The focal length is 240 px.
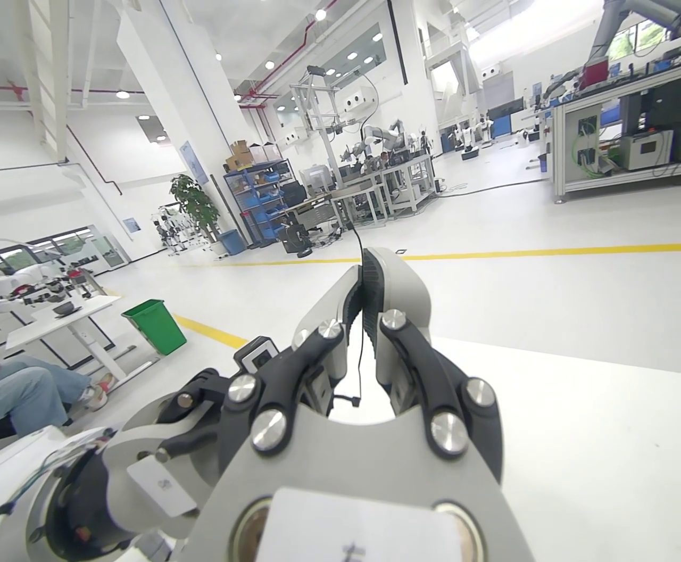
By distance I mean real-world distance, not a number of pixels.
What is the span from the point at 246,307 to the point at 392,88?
5995 millimetres

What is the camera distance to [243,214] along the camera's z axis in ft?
15.700

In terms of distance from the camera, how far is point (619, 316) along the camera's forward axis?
1.132 meters

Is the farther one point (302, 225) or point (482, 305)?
point (302, 225)

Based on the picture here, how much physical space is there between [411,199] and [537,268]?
7.858 ft

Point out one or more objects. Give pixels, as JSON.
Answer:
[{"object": "thin black zip tie", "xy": [361, 341]}]

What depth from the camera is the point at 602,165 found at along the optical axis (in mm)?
2219

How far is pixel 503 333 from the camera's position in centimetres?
124.9

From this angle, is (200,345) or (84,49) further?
(84,49)

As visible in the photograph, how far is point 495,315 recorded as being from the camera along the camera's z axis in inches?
54.32

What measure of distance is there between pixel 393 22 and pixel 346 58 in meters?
1.296

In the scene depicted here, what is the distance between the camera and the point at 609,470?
0.746ft

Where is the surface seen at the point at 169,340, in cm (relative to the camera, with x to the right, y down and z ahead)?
(-169.2, 68.3, 209.9)

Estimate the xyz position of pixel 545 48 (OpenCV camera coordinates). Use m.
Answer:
(3.664, -4.269, 4.718)

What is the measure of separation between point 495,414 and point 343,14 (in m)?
7.499

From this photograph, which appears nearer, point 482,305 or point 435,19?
point 482,305

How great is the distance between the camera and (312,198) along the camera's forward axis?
3922 mm

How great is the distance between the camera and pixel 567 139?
7.382ft
